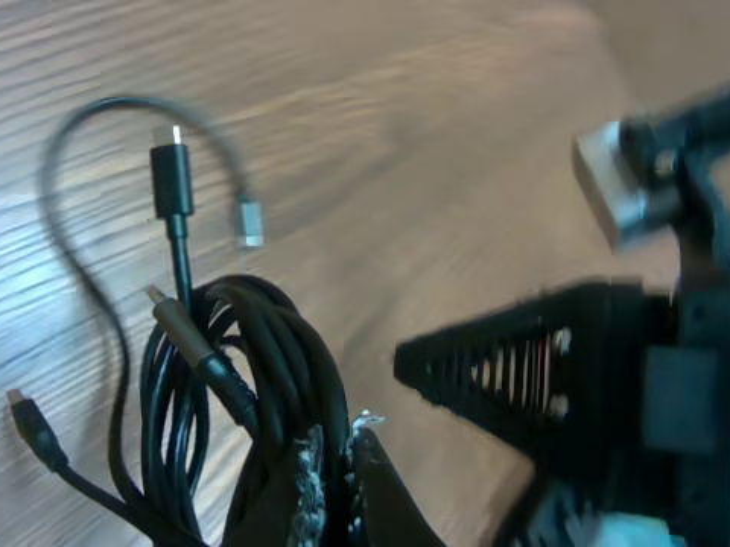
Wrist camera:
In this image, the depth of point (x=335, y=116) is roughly 383 mm.
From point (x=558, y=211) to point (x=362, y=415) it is 346 mm.
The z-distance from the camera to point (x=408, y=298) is 386 mm.
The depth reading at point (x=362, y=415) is 335 mm.
